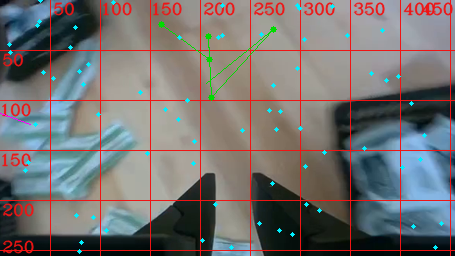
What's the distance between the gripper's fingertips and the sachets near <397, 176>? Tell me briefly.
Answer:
The gap is 12.6 cm.
